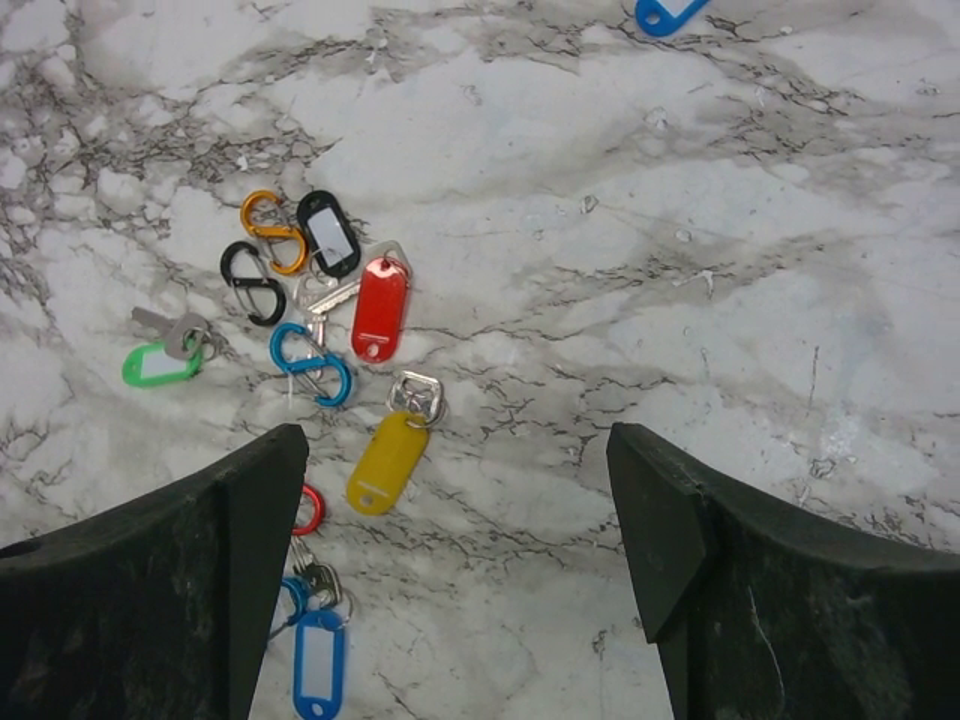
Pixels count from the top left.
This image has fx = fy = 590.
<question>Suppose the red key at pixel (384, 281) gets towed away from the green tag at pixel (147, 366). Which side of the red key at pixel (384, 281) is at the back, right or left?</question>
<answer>Left</answer>
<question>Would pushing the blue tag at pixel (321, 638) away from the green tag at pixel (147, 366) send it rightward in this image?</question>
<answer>Yes</answer>
